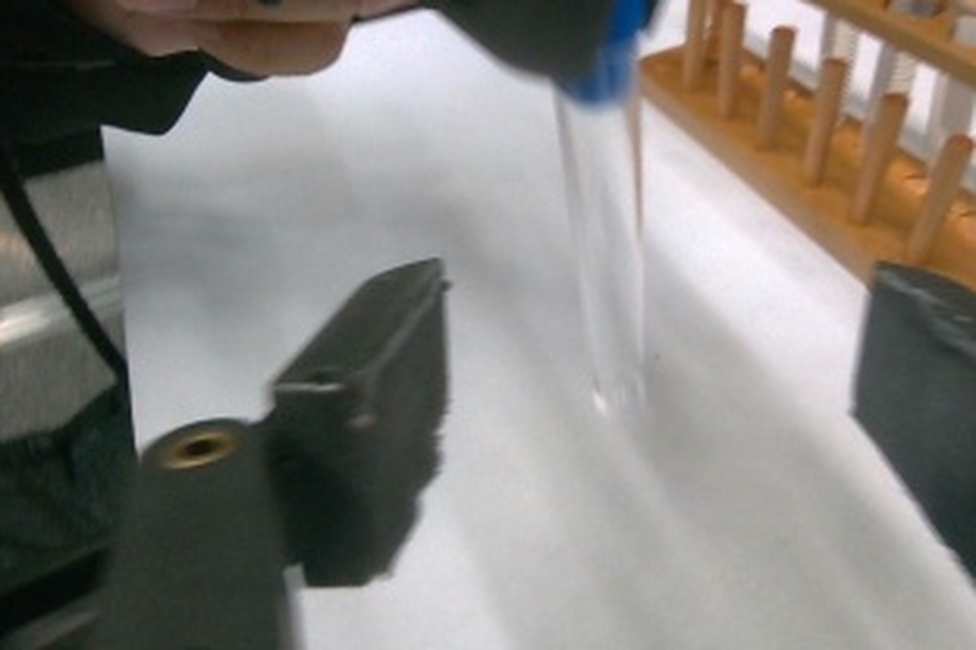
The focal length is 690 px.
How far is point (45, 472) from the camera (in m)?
0.283
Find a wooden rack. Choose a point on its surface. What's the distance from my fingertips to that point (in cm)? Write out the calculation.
Where the fingertips would meet: pixel (639, 312), depth ≈ 11.2 cm
Wooden rack: pixel (883, 211), depth ≈ 28.7 cm
Forward = object depth − fingertip depth = 28.7 − 11.2 = 17.5 cm
Right of the fingertips ≈ 11.7 cm
Down from the fingertips ≈ -3.2 cm
Straight-line distance = √(forward² + right² + down²) = √(17.5² + 11.7² + (-3.2)²) = 21.3 cm
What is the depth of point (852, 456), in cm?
22.4
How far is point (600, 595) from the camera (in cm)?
19.6
